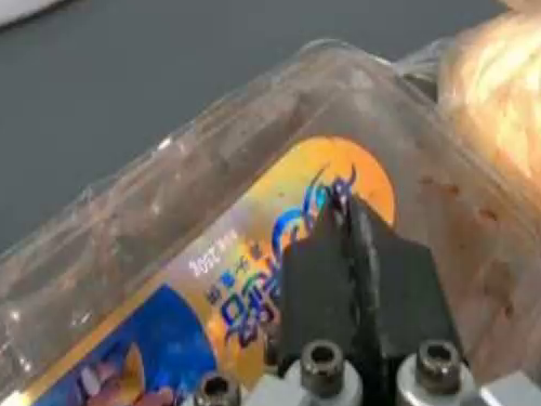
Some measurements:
**Question:** camera to the spot at pixel (479,61) longer than camera to the spot at pixel (287,4)?
[A] Yes
[B] No
**Answer:** [B] No

**Question:** If I'm looking through this camera, how far away is the spot at pixel (61,35)?
[A] 15.4 cm
[B] 24.6 cm
**Answer:** [B] 24.6 cm

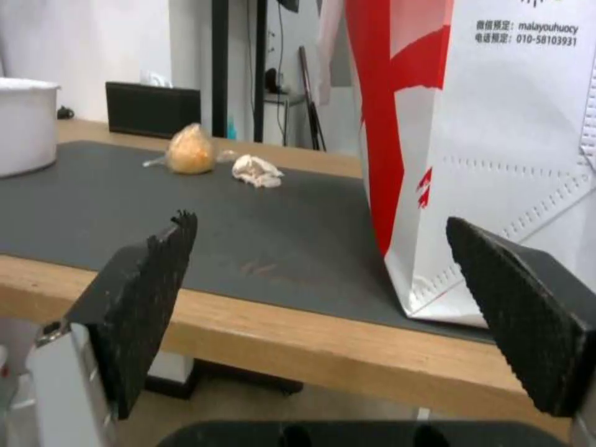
**Question:** camera to the crumpled white tissue near (256,172) longer than camera to the spot at pixel (341,350)?
[A] No
[B] Yes
**Answer:** [B] Yes

**Question:** If I'm looking through this camera, how far away is the red-and-white takeout bag near (496,154)?
[A] 65.9 cm
[B] 30.7 cm
[C] 45.0 cm
[D] 20.9 cm
**Answer:** [D] 20.9 cm

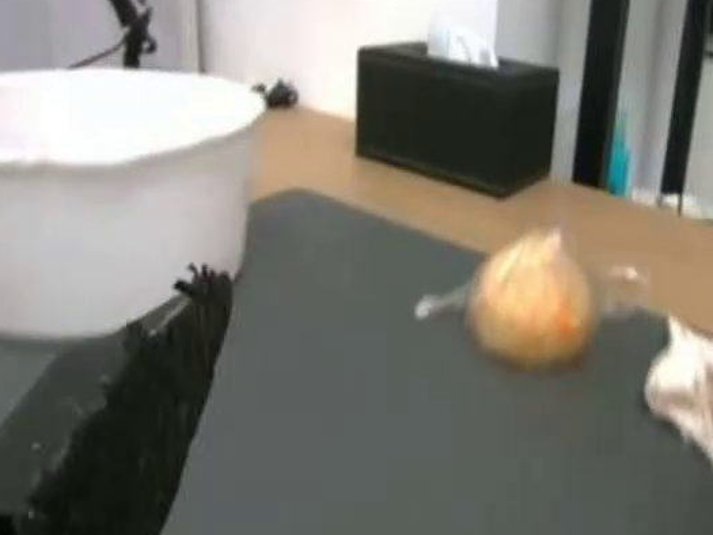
**Question:** camera to the spot at pixel (258,439) longer than camera to the spot at pixel (655,122)?
[A] Yes
[B] No
**Answer:** [B] No

**Question:** If I'm looking through this camera, how far away is the spot at pixel (87,477)?
[A] 20.5 cm
[B] 8.6 cm
[C] 13.3 cm
**Answer:** [B] 8.6 cm

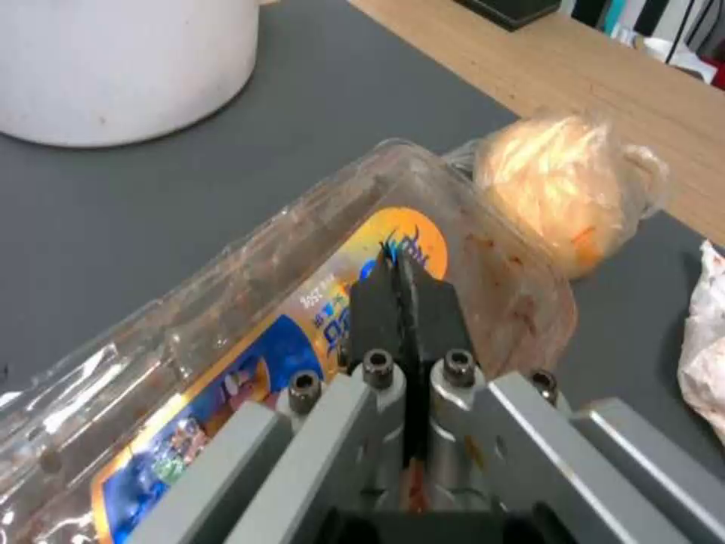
**Question:** camera to the spot at pixel (90,52) longer than camera to the spot at pixel (486,90)?
[A] Yes
[B] No
**Answer:** [B] No

**Question:** If I'm looking through this camera, how far away is the spot at pixel (416,100)?
[A] 28.8 cm
[B] 83.9 cm
[C] 49.2 cm
[D] 16.9 cm
**Answer:** [A] 28.8 cm

